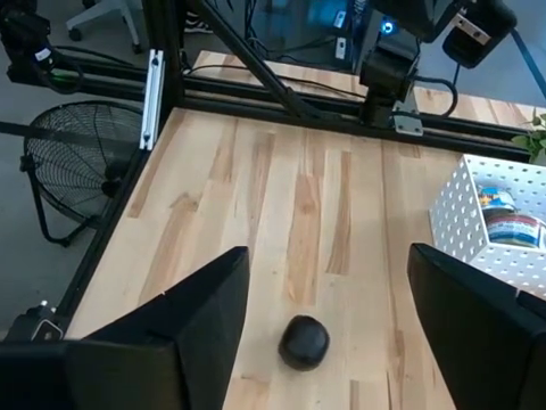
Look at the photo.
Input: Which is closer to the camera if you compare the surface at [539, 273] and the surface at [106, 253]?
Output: surface at [539, 273]
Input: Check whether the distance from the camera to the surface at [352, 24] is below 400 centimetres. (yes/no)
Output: yes
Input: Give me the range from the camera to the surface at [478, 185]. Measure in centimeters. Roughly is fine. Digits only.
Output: 50
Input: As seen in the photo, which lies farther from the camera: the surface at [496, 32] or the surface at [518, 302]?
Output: surface at [496, 32]
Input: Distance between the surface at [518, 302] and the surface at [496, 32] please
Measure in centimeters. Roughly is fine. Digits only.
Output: 37
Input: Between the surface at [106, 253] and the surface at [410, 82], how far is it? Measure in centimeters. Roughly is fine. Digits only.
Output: 50
